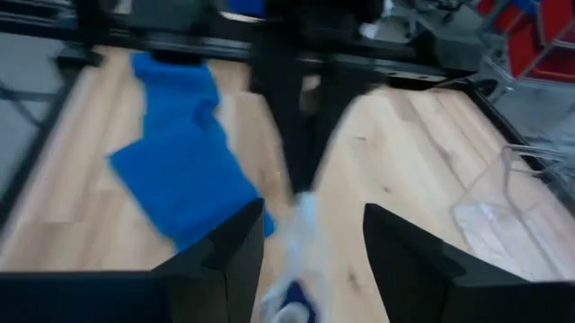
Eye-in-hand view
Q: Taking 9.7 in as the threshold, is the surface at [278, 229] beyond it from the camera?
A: yes
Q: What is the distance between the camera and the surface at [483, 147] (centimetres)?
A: 52.1 cm
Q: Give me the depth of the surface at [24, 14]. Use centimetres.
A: 41.3 cm
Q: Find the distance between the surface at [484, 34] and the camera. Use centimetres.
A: 283.3 cm
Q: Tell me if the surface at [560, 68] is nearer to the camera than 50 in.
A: no
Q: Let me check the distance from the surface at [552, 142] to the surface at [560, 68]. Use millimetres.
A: 674 mm
